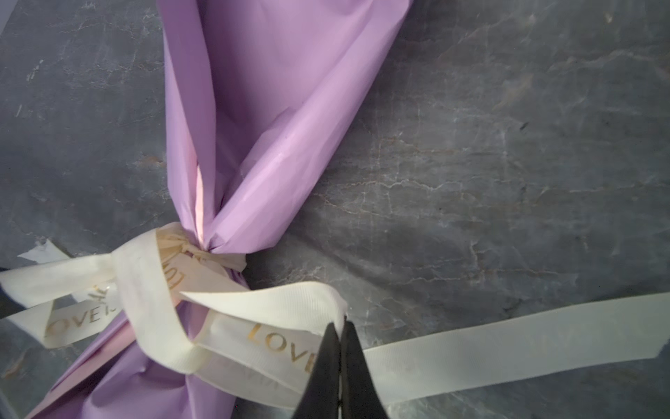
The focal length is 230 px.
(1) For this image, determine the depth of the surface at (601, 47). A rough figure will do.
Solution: Roughly 14 centimetres from the viewpoint.
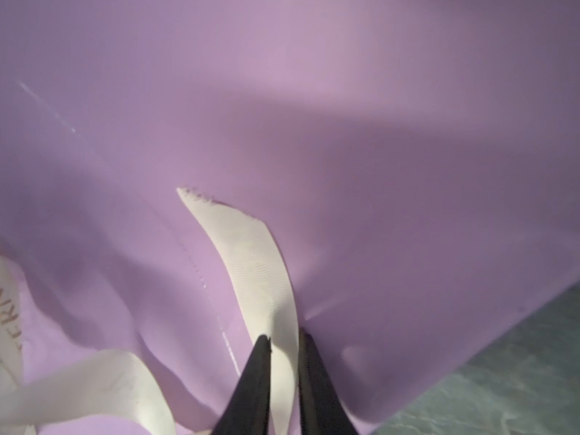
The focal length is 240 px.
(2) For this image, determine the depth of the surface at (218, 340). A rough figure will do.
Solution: Roughly 11 centimetres from the viewpoint.
